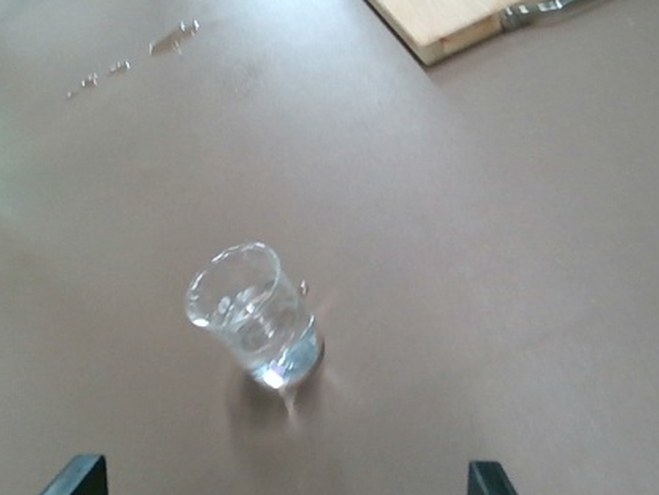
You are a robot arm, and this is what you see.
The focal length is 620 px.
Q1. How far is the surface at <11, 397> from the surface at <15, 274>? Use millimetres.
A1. 122 mm

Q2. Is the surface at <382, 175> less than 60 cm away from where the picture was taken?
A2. yes

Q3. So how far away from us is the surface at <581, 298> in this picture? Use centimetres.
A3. 28.2 cm

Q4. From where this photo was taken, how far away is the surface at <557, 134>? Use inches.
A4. 14.0 in

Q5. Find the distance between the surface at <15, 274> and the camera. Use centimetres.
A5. 46.9 cm

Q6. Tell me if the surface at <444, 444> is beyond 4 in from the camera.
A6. yes

